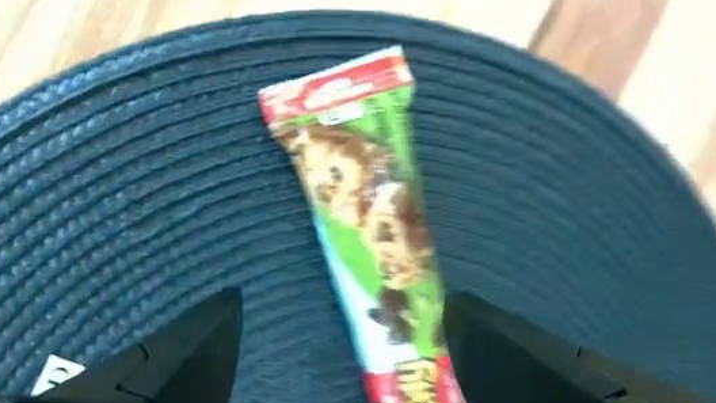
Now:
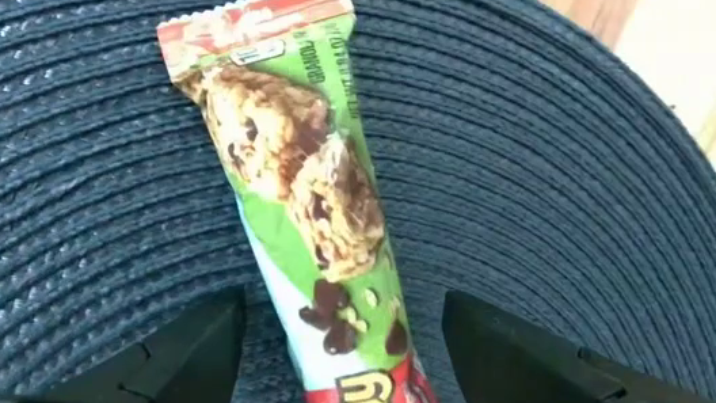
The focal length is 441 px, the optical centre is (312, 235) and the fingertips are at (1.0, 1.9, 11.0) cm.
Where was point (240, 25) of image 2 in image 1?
[324, 91]
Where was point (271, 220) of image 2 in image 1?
[349, 242]
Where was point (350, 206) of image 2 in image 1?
[409, 233]
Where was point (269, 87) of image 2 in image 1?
[350, 142]
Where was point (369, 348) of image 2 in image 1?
[419, 340]
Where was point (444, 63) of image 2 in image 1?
[474, 114]
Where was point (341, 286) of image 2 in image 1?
[402, 292]
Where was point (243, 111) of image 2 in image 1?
[329, 161]
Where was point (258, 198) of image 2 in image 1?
[338, 225]
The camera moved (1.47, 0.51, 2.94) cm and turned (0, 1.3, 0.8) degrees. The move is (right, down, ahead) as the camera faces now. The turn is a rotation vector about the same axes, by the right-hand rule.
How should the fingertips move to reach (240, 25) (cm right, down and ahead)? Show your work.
In image 1: (324, 91)
Lens distortion: small
Without the rotation = (324, 91) rotated by (0, -1.3, -0.8) degrees = (312, 91)
Disparity in x = 312 - 240 = 72 px
Pixels from centre = 312 - 312 = 0 px
Depth = (focal length · move right - pixels from centre · move ahead) / disparity = (441 · 1.47 - 0 · 2.94) / 72 = (648.27 - 0) / 72 = 648.27 / 72 = 9.0 cm
Right of the camera = (x - centre x) · depth / focal length = (240 - 312) · 9.0 / 441 = -1.5 cm
Down from the camera = (y - centre y) · depth / focal length = (25 - 235) · 9.0 / 441 = -4.3 cm
Offset = (right, down, depth) - fingertips = (-1.5, -4.3, 9.0) - (1.0, 1.9, 11.0) = (-2.5, -6.2, -2.0) cm
Would closing now pinch that exact spot? no
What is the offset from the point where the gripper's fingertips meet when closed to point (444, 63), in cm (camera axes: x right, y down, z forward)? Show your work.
In image 1: (474, 114)
Lens distortion: small
Without the rotation = (474, 114) rotated by (0, -1.3, -0.8) degrees = (461, 113)
Disparity in y = 113 - 63 = 50 px
Pixels from centre = 113 - 235 = -122 px
Depth = (focal length · move down - pixels from centre · move ahead) / disparity = (441 · 0.51 - (-122) · 2.94) / 50 = (224.91 - (-358.68)) / 50 = 583.59 / 50 = 11.7 cm
Right of the camera = (x - centre x) · depth / focal length = (444 - 312) · 11.7 / 441 = 3.5 cm
Down from the camera = (y - centre y) · depth / focal length = (63 - 235) · 11.7 / 441 = -4.6 cm
Offset = (right, down, depth) - fingertips = (3.5, -4.6, 11.7) - (1.0, 1.9, 11.0) = (2.5, -6.5, 0.7) cm
Would closing now pinch that exact spot? no
